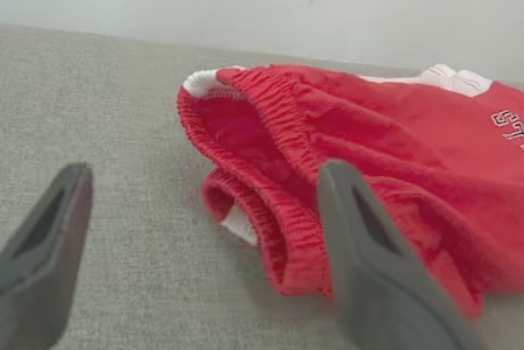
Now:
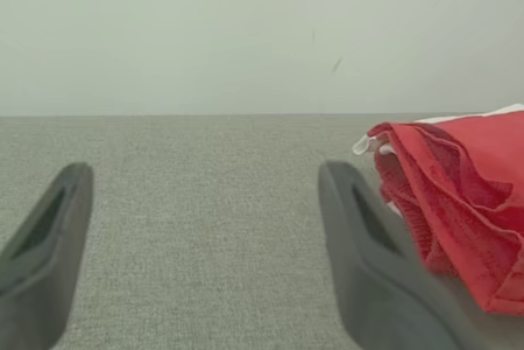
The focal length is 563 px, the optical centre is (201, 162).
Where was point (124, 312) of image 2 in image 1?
hidden
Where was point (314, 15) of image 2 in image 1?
out of view
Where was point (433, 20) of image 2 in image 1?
out of view
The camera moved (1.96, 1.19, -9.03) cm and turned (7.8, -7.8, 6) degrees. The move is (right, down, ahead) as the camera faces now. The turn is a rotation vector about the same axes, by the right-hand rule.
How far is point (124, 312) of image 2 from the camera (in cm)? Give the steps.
In image 1: hidden, so can't triangulate
Estimated depth ≈ 27.9 cm
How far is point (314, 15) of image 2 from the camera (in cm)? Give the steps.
In image 1: out of view, so can't triangulate
Estimated depth ≈ 65.0 cm
